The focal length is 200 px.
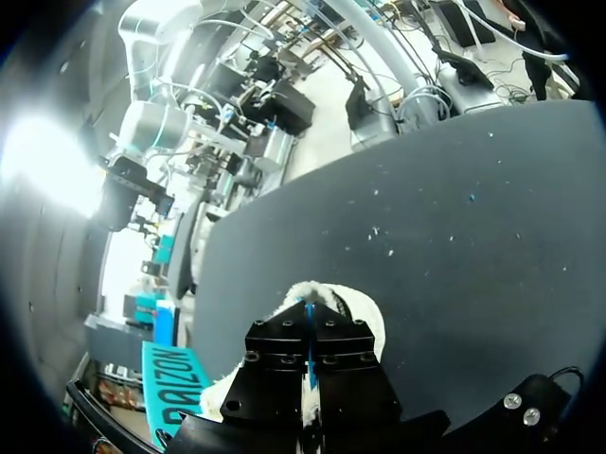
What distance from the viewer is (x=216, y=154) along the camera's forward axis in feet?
10.495

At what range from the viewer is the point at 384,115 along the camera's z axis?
775 mm

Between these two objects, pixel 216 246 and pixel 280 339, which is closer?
pixel 280 339

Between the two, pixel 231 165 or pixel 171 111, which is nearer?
pixel 171 111

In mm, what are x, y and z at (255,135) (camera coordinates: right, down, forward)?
(-536, -971, 1790)

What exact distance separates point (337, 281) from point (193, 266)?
3.679 ft

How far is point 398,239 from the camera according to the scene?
147 millimetres

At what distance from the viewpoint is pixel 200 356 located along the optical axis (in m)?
0.381

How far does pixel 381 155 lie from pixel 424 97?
2.610 feet

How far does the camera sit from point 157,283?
3342 millimetres

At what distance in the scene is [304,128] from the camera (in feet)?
6.356

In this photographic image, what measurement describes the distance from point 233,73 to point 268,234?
79.47 inches

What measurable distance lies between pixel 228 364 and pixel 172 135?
476 millimetres

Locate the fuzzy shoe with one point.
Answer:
[365, 317]

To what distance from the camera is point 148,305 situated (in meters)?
1.219

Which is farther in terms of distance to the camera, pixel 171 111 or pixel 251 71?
pixel 251 71

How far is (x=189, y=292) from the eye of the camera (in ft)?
3.476

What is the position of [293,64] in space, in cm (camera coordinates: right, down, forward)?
(-30.4, -325.9, 286.2)
